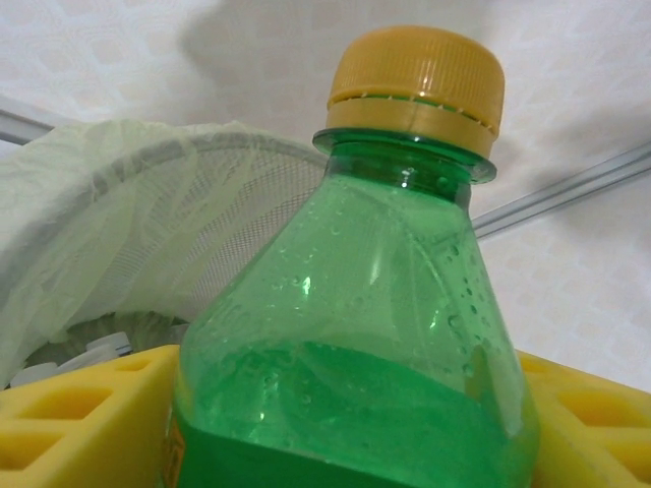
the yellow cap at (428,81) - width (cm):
1.9
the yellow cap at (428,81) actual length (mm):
32
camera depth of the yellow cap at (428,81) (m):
0.070
